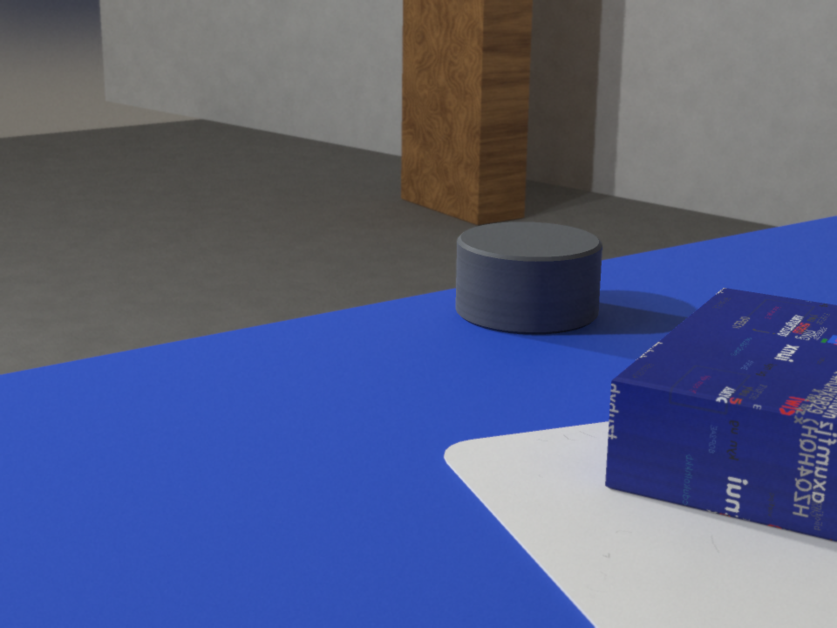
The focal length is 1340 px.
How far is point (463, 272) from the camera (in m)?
0.42
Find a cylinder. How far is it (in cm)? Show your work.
Pixel: (528, 277)
Opposite edges: (456, 274), (599, 282)
Size in the image = √((599 − 456)² + (282 − 274)²) = 143 px
True size ≈ 4.5 cm
Distance from the camera = focal length × true size ÷ size in the image = 1340 × 4.5 ÷ 143 = 42.2 cm
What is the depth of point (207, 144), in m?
4.54
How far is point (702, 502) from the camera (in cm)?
29.5
